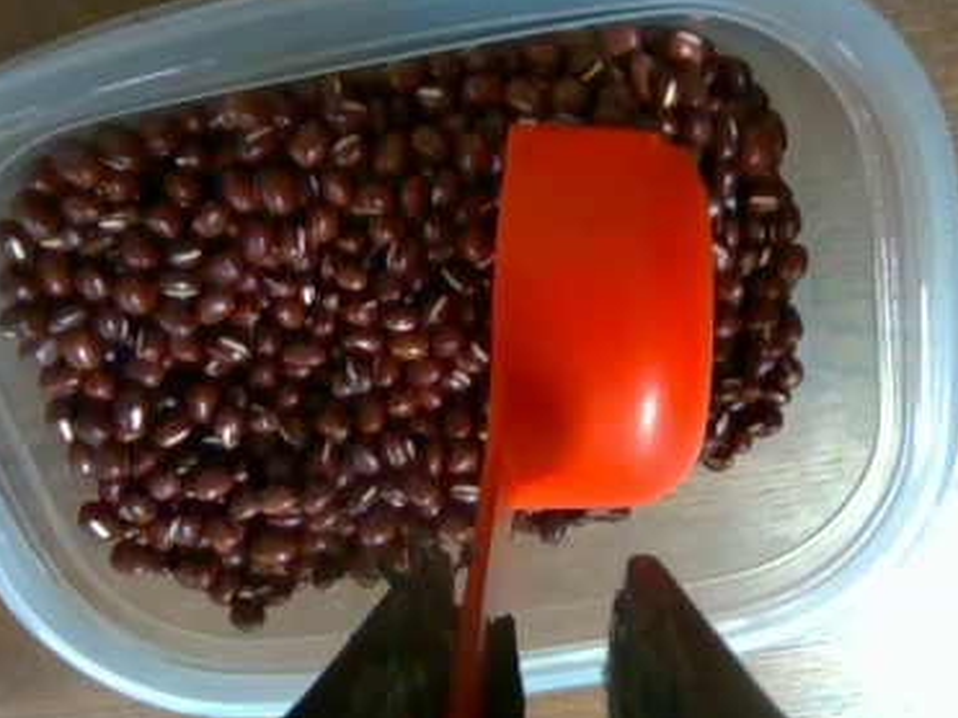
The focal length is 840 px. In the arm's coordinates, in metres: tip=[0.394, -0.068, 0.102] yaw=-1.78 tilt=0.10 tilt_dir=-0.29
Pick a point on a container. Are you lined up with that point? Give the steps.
Container: pixel (114, 71)
Where the gripper would land: (543, 505)
Offset right in the image ≈ -0.059 m
Offset up in the image ≈ 0.055 m
Image right, in the arm's axes = (cos(yaw), sin(yaw)) = (cos(-1.78), sin(-1.78)) = (-0.208, -0.978)
Image up, in the arm's axes = (-sin(yaw), cos(yaw)) = (0.978, -0.208)
Move = offset right · image right + offset up · image up = -0.059 · (-0.208, -0.978) + 0.055 · (0.978, -0.208) = (0.066, 0.046) m
Target = tip + move = (0.394, -0.068) + (0.066, 0.046) = (0.460, -0.022) m
Distance to move = √(0.066² + 0.046²) = 0.080 m
Lined up (within 0.02 m)? 0.080 ≥ 0.02, so no
